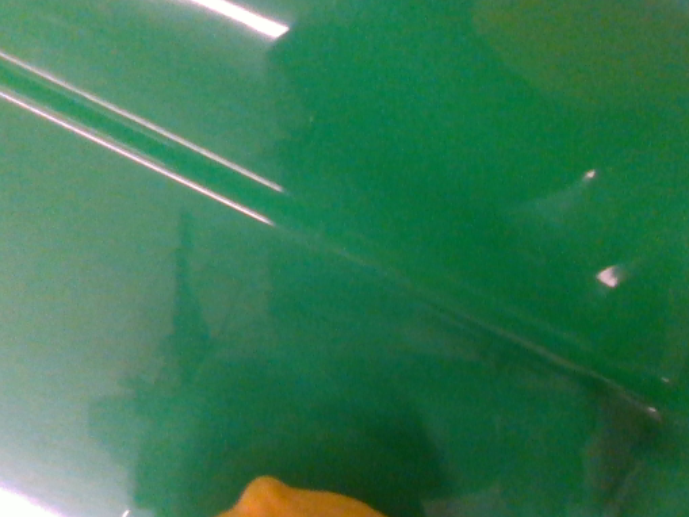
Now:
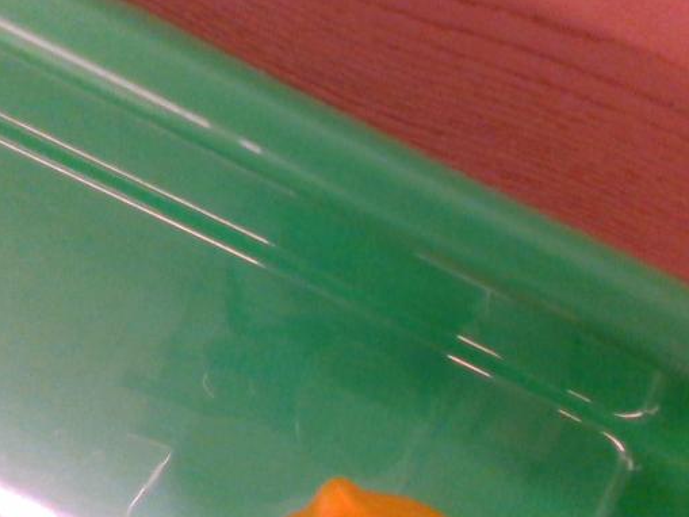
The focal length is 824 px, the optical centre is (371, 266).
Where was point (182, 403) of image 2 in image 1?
[147, 428]
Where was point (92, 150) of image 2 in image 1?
[11, 50]
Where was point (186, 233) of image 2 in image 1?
[152, 175]
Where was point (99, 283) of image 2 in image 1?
[23, 249]
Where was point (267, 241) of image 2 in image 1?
[273, 188]
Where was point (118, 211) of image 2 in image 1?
[51, 142]
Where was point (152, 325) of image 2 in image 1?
[102, 312]
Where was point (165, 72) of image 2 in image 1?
out of view
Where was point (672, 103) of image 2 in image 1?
out of view
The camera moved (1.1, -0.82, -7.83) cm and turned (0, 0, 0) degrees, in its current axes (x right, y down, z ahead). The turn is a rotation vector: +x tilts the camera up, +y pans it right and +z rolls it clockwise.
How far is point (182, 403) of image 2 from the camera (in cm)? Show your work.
Match in image 1: (147, 428)
Lens distortion: small
Without the rotation = (147, 428) rotated by (0, 0, 0) degrees = (147, 428)
Disparity in x = 147 - 182 = -35 px
Pixels from centre = 147 - 371 = -224 px
Depth = (focal length * move right - pixels from centre * move ahead) / disparity = (824 * 1.1 - (-224) * (-7.83)) / (-35) = (906.4 - 1753.92) / (-35) = -847.52 / (-35) = 24.2 cm
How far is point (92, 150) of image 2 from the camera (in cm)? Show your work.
Match in image 1: (11, 50)
Lens distortion: small
Without the rotation = (11, 50) rotated by (0, 0, 0) degrees = (11, 50)
Disparity in y = 50 - 150 = -100 px
Pixels from centre = 50 - 266 = -216 px
Depth = (focal length * move down - pixels from centre * move ahead) / disparity = (824 * (-0.82) - (-216) * (-7.83)) / (-100) = (-675.68 - 1691.28) / (-100) = -2366.96 / (-100) = 23.7 cm
